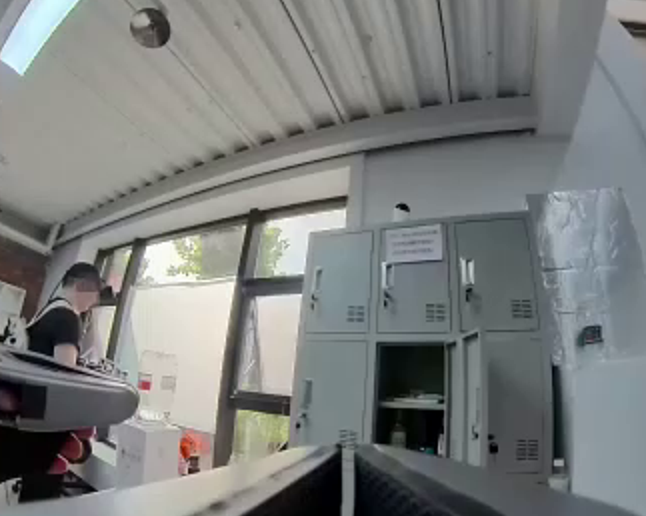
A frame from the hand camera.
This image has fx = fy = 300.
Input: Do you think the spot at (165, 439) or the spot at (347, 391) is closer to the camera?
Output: The spot at (347, 391)
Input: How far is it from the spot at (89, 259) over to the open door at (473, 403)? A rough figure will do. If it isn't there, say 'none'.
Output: 4.4 m
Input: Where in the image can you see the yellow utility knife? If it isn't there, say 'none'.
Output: none
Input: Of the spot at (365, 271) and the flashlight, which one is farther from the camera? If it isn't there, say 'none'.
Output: none
